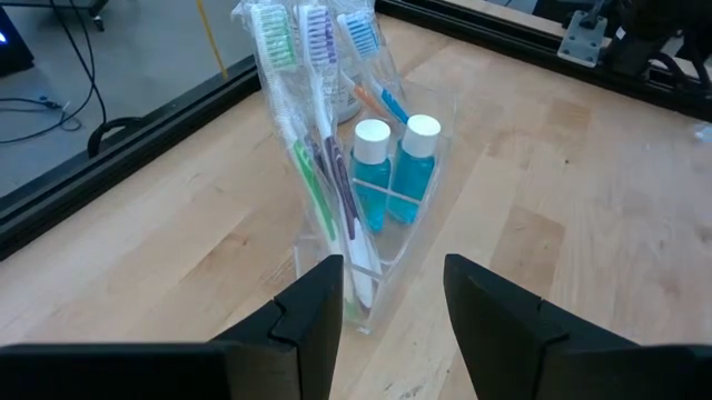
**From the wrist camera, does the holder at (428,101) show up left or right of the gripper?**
Confirmed: right.

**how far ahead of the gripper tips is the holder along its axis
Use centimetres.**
Looks like 34.2 cm.

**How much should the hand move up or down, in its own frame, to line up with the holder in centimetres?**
A correction of 2.4 cm up.

